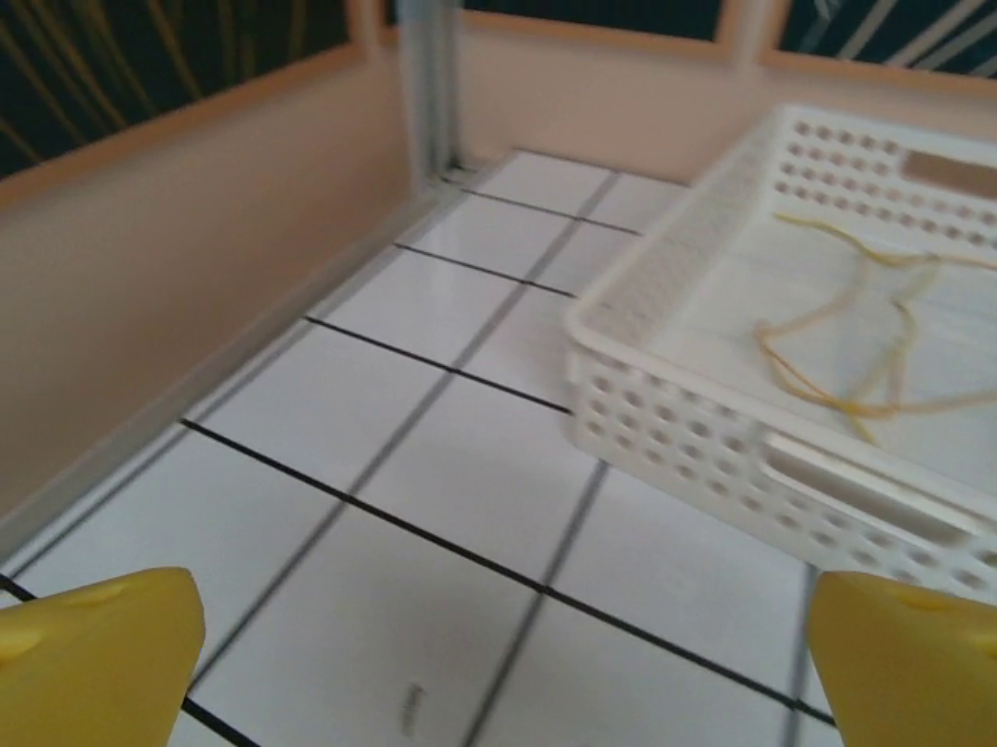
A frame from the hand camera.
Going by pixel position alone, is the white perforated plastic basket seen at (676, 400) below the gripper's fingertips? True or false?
false
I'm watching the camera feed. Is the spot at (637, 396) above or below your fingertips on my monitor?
above
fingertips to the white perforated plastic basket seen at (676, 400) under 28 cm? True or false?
true
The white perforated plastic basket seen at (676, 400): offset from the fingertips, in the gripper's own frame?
6.9 cm to the right, then 4.4 cm down, then 14.5 cm forward
